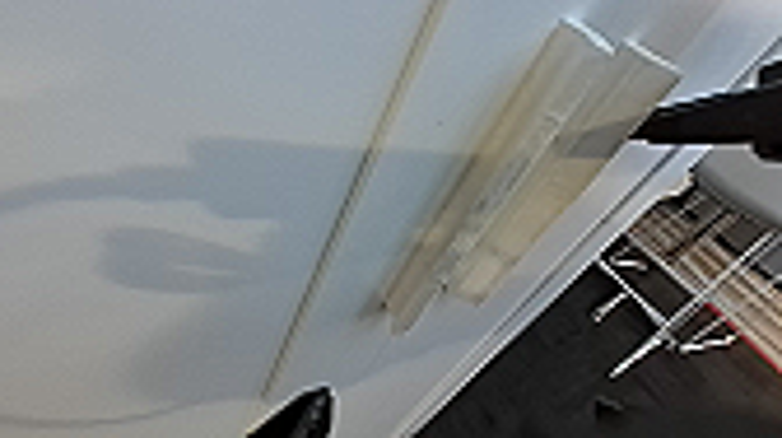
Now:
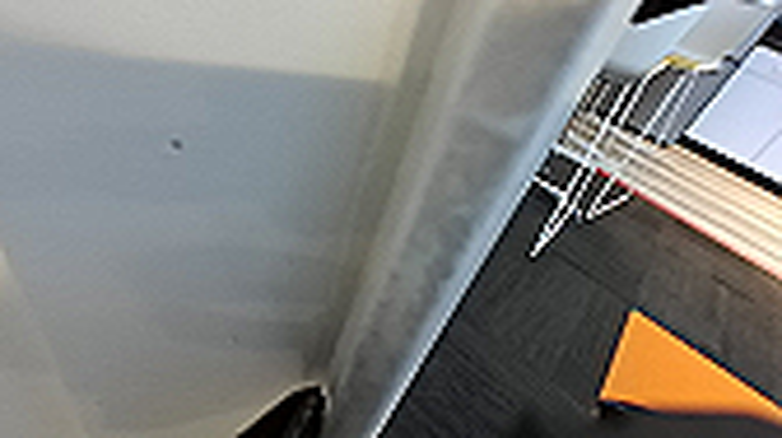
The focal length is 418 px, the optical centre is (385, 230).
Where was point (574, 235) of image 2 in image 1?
[662, 365]
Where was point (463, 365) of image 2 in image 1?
out of view
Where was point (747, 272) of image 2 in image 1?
out of view
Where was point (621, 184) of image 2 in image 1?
[730, 325]
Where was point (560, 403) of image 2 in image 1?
out of view
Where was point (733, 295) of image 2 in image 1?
out of view
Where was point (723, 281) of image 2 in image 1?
out of view
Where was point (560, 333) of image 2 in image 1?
out of view
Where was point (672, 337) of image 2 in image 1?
out of view
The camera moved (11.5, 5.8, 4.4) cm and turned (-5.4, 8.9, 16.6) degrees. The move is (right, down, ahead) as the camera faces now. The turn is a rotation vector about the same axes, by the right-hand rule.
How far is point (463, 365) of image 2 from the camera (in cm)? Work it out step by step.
Same point in image 1: out of view, so can't triangulate
Depth by eye ≈ 129.3 cm
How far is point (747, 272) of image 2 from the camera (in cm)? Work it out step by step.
Same point in image 1: out of view, so can't triangulate
Depth by eye ≈ 210.6 cm
